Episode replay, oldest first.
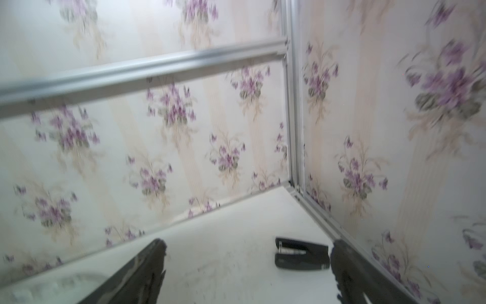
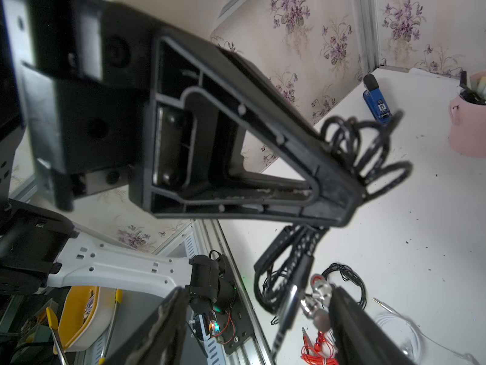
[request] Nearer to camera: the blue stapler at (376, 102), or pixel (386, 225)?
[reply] pixel (386, 225)
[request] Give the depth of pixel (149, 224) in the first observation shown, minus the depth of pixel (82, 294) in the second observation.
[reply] -233 mm
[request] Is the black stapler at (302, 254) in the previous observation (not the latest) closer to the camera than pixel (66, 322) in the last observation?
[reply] yes
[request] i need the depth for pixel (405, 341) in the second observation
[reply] 293 mm
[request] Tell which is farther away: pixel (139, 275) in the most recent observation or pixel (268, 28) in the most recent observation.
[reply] pixel (268, 28) in the most recent observation
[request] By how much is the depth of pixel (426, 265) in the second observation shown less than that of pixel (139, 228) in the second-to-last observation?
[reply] 170 mm
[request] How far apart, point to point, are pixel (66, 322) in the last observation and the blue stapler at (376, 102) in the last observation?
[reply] 1080 mm
